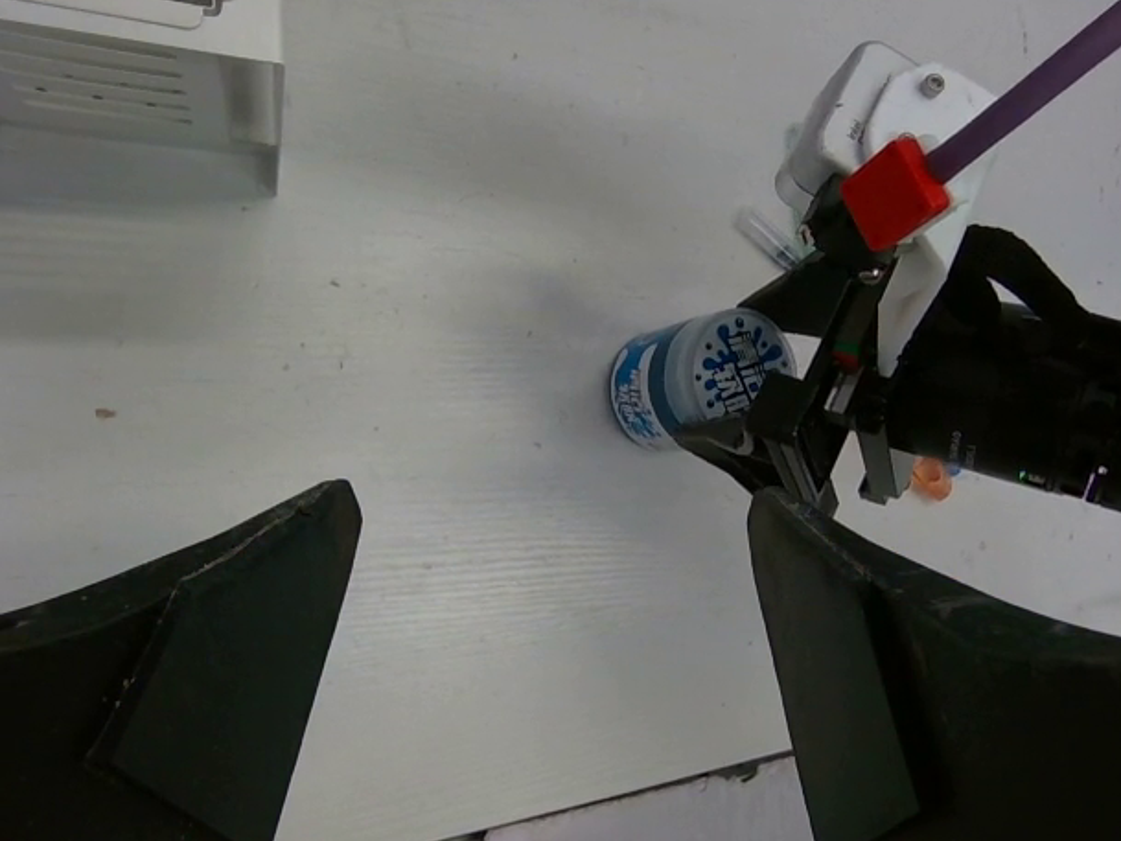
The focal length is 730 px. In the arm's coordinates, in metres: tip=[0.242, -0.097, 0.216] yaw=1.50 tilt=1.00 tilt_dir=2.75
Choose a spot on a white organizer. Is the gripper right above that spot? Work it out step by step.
White organizer: at (138, 65)
Where the gripper would land: (371, 473)
Offset right in the image ≈ -0.087 m
Offset up in the image ≈ 0.119 m
Image right, in the arm's axes = (cos(yaw), sin(yaw)) = (cos(1.50), sin(1.50)) = (0.071, 0.997)
Image up, in the arm's axes = (-sin(yaw), cos(yaw)) = (-0.997, 0.071)
Move = offset right * image right + offset up * image up = -0.087 * (0.071, 0.997) + 0.119 * (-0.997, 0.071) = (-0.125, -0.078) m
Goal = tip + move = (0.242, -0.097) + (-0.125, -0.078) = (0.117, -0.175) m
Length of the move = sqrt((-0.125)^2 + (-0.078)^2) = 0.147 m
Lined up (within 0.02 m)? 0.147 >= 0.02, so no
